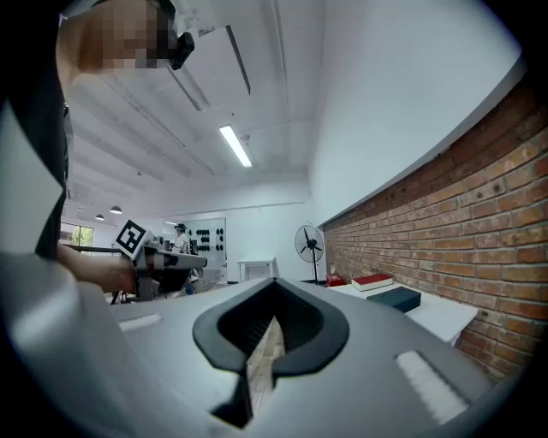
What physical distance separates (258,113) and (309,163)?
5.703ft

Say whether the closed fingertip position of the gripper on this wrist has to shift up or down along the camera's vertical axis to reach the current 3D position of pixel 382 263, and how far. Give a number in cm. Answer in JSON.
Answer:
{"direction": "down", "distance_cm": 35.0}

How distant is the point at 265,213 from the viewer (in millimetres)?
3482

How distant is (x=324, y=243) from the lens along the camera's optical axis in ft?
9.965

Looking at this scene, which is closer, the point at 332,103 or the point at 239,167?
the point at 332,103

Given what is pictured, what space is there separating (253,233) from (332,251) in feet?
6.722

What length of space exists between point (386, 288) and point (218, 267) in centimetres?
395.6

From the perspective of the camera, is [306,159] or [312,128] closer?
[312,128]

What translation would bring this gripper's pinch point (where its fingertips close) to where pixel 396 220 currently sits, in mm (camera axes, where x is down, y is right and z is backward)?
(-22, 846, -600)

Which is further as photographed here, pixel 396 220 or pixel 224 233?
pixel 224 233

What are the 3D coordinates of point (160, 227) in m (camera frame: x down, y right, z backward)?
(0.468, -4.813, -4.284)

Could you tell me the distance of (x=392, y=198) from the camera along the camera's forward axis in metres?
0.733

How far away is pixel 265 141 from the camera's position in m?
2.553

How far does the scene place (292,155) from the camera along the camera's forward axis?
3023 millimetres

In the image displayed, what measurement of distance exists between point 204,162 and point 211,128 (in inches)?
55.10

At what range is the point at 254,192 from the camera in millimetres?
3637

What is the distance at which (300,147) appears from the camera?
8.937ft

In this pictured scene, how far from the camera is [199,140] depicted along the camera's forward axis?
2451 mm

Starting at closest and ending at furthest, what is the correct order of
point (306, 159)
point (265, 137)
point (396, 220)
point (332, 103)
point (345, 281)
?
1. point (396, 220)
2. point (332, 103)
3. point (345, 281)
4. point (265, 137)
5. point (306, 159)

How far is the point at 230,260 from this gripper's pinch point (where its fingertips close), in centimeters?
368.7

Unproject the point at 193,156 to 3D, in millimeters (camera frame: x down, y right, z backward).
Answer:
(-1561, -2206, -2891)

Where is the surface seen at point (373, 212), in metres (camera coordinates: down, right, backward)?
(-0.029, 0.866, -0.991)

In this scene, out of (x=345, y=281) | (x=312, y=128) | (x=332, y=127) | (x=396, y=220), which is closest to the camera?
(x=396, y=220)

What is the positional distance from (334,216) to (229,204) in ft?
9.656

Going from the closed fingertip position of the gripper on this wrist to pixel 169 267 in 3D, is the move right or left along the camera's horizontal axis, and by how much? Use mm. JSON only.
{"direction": "left", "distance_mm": 208}

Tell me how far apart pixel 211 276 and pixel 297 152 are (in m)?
4.257

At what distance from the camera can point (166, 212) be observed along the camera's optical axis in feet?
13.233
